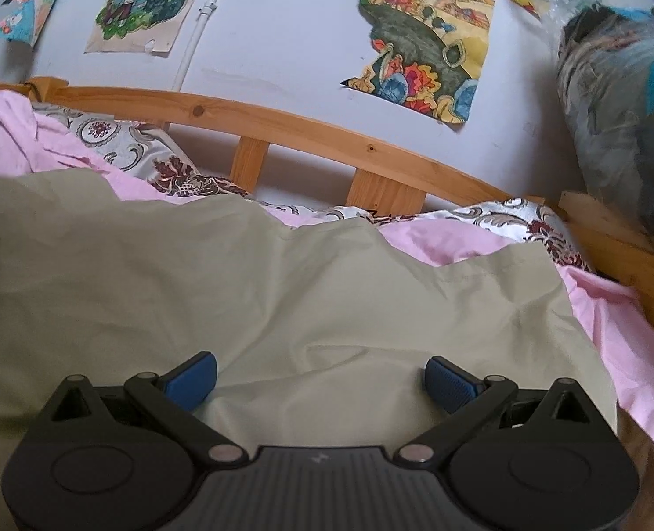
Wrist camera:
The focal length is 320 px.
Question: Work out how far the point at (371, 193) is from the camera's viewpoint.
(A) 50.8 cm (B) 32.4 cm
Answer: (A) 50.8 cm

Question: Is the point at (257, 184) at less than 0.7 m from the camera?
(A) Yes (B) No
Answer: (A) Yes

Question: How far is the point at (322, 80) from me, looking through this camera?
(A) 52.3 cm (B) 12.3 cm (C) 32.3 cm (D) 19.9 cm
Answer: (A) 52.3 cm

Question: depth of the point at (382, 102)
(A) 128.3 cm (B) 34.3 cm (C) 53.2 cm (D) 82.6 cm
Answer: (C) 53.2 cm

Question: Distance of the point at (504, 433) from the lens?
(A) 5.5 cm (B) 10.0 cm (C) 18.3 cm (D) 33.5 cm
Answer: (A) 5.5 cm

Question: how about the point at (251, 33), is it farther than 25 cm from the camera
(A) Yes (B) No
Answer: (A) Yes

